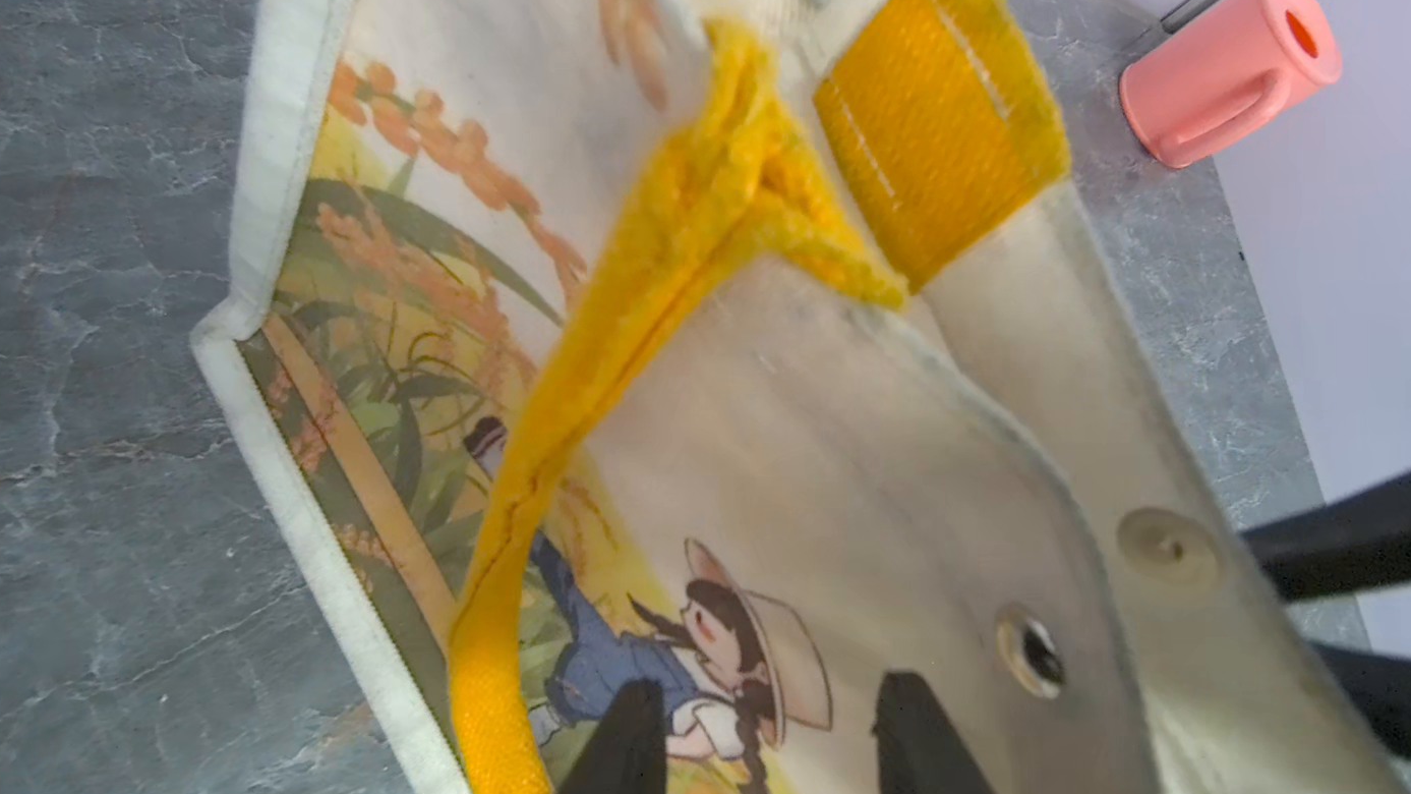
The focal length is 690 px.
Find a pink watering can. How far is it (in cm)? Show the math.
Location: (1231, 65)
Endpoints: (1203, 12), (1292, 105)
Size in pixels = √((1292 - 1203)² + (105 - 12)²) = 129 px
Actual size ≈ 9.5 cm
Distance from the camera = focal length × actual size / size in pixels = 690 × 9.5 / 129 = 50.8 cm
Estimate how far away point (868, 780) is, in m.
0.074
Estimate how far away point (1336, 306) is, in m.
0.570
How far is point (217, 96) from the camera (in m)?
0.260
